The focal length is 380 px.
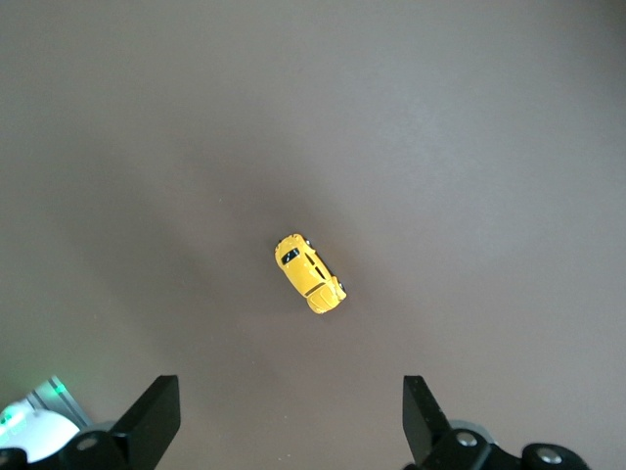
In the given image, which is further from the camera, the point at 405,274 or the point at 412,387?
the point at 405,274

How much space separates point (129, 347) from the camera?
0.547 meters

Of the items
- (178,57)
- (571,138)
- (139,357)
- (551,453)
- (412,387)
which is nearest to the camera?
(551,453)

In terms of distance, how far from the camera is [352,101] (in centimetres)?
44.7

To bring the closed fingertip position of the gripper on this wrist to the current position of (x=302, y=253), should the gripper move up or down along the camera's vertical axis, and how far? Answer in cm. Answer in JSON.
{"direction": "up", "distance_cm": 4.6}

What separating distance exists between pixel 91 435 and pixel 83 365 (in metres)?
0.557

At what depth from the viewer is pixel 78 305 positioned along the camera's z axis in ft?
1.794

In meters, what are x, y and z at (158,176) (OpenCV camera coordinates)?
(-0.207, -0.082, 0.497)

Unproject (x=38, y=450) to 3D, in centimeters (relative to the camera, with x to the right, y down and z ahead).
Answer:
(-37.9, 28.9, 51.5)

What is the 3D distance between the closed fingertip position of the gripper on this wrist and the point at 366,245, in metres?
0.325

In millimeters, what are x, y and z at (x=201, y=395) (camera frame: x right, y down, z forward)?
(-165, 225, 544)

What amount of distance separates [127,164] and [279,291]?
0.262 metres

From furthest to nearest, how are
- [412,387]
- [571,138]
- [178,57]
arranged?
[178,57] > [571,138] > [412,387]

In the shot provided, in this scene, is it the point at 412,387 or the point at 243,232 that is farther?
the point at 243,232

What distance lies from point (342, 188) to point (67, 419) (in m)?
0.545

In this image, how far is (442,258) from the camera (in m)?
0.465

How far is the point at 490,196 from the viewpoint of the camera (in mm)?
445

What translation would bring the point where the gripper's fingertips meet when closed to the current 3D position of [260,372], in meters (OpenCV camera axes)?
(-0.067, 0.123, 0.362)

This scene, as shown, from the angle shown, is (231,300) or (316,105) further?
(231,300)

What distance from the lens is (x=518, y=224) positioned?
446mm

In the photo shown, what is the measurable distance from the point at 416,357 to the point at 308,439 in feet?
0.640

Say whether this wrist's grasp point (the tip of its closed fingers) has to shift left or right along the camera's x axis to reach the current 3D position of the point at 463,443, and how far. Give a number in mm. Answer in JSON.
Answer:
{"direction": "right", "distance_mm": 50}

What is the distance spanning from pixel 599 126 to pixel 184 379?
2.011 feet

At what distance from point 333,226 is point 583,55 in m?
0.331

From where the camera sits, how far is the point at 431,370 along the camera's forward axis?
19.36 inches

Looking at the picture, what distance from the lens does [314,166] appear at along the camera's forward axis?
468 millimetres

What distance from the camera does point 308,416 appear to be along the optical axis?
528 millimetres
